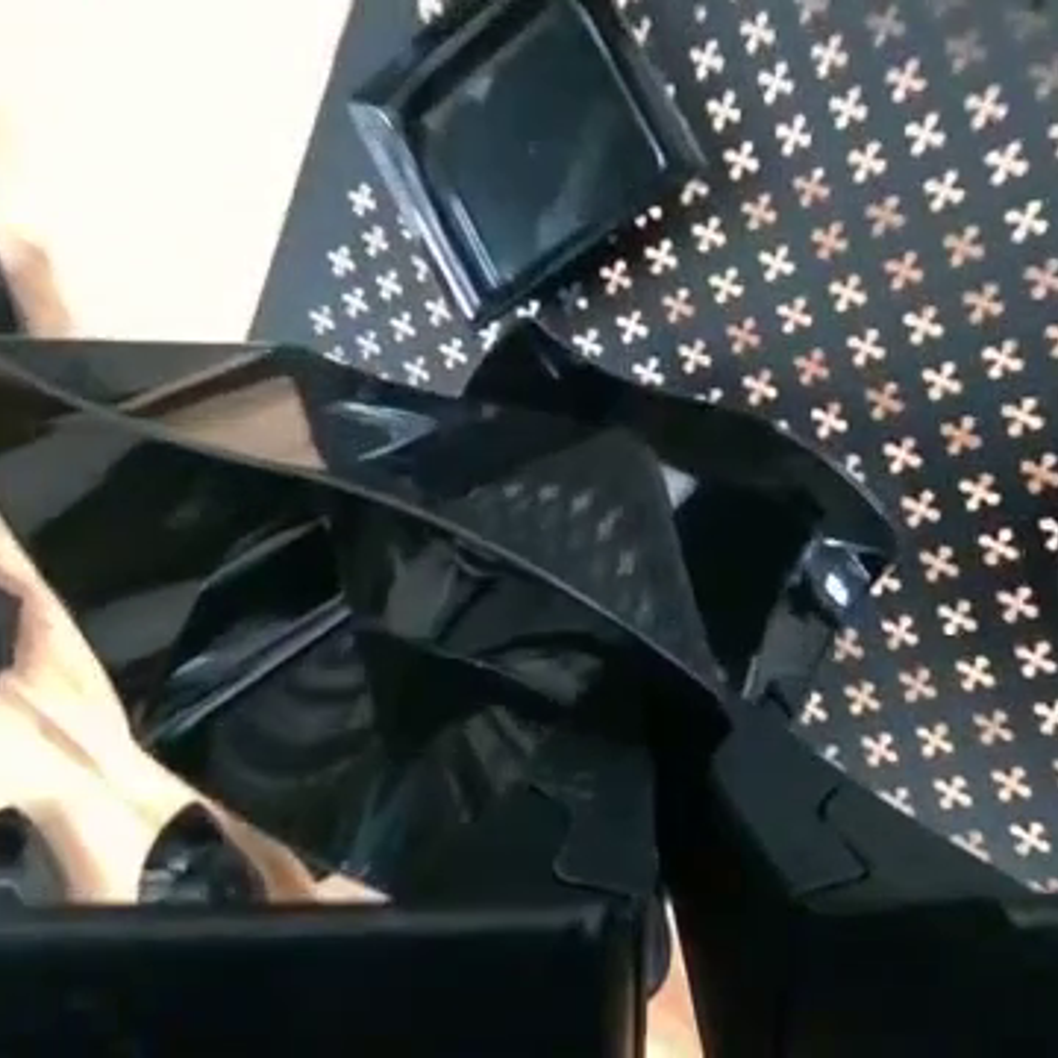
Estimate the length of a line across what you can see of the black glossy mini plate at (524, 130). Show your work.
Real size ~ 6.3 cm
Edges: (405, 212), (642, 54)
Size in the image = sqrt((642 - 405)**2 + (212 - 54)**2) = 285 px
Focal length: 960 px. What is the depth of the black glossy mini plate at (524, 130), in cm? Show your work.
Depth = focal length * real size / size in the image = 960 * 6.3 / 285 = 21.2 cm
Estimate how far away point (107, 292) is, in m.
0.499
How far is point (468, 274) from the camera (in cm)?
21.4
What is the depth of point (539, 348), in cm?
18.0
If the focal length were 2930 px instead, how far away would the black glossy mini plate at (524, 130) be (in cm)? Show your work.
Depth = focal length * real size / size in the image = 2930 * 6.3 / 285 = 64.8 cm
